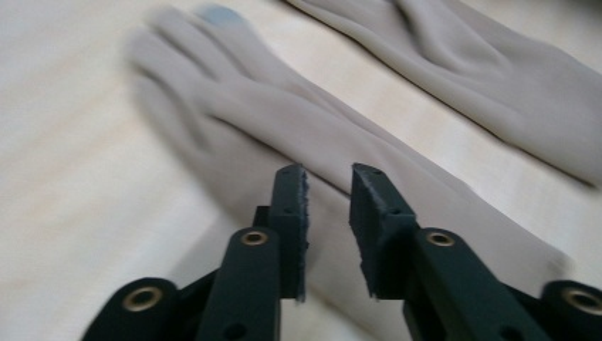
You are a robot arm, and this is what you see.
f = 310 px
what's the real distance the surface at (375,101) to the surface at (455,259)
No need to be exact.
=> 14 centimeters
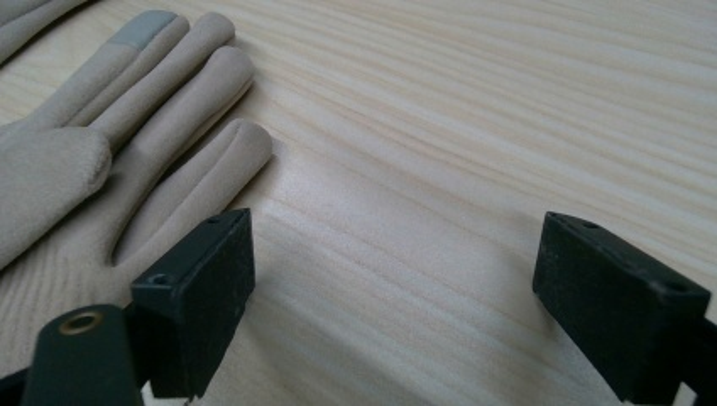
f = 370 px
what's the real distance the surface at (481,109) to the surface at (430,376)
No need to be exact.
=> 9 centimeters
